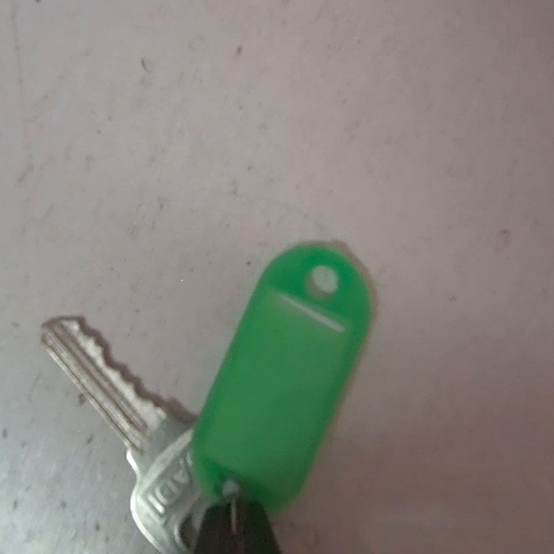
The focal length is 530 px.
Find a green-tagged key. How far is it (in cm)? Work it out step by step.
Position in the image: (301, 333)
Opposite edges: (226, 354), (338, 402)
Apparent span = √((338 − 226)² + (402 − 354)²) = 122 px
Physical span ≈ 2.2 cm
Depth = focal length × physical span ÷ apparent span = 530 × 2.2 ÷ 122 = 9.6 cm
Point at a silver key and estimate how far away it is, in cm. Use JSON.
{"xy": [169, 505], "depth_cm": 10.5}
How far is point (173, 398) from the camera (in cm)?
10.7
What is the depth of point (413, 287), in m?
0.10
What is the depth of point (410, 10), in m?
0.11
